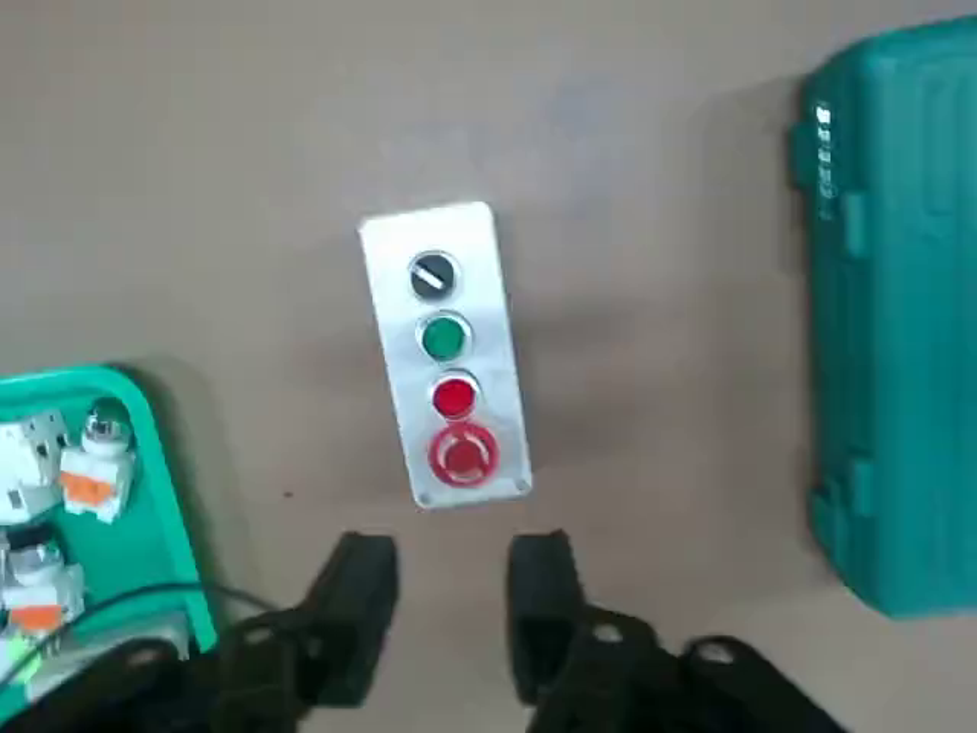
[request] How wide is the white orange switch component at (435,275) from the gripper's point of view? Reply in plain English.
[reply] It measures about 7.1 centimetres.
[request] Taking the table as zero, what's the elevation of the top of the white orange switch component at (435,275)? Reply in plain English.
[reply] It reaches 8.8 centimetres.
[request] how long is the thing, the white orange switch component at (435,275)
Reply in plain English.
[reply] around 16.8 centimetres
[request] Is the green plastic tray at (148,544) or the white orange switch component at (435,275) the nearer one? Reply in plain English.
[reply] It's the white orange switch component.
